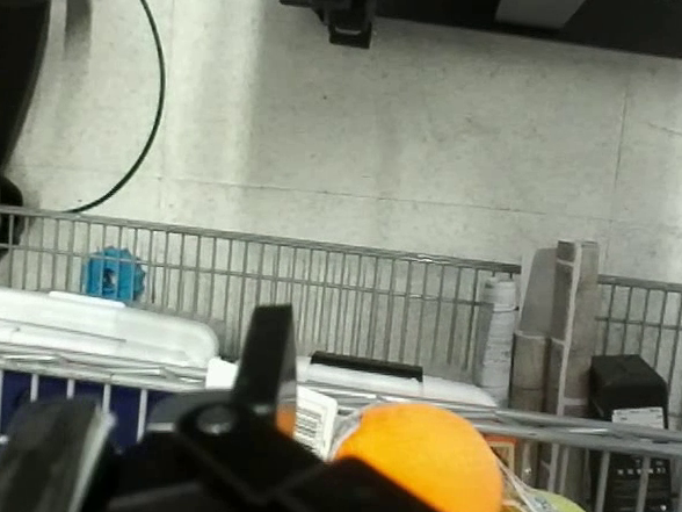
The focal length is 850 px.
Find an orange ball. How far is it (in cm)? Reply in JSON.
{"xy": [422, 447], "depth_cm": 37.5}
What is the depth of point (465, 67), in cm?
111.7
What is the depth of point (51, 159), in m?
1.20
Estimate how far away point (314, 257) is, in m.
1.11
